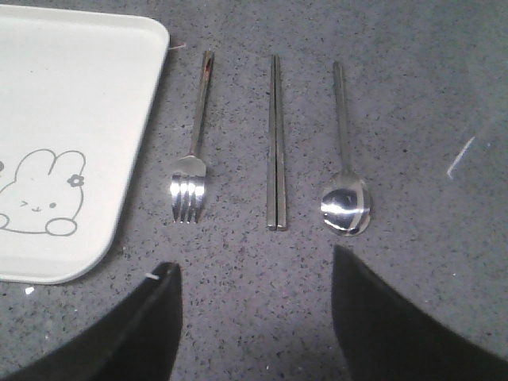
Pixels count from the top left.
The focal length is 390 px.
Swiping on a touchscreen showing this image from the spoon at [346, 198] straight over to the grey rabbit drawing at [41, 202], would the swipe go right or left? left
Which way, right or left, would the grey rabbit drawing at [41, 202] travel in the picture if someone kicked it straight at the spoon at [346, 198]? right
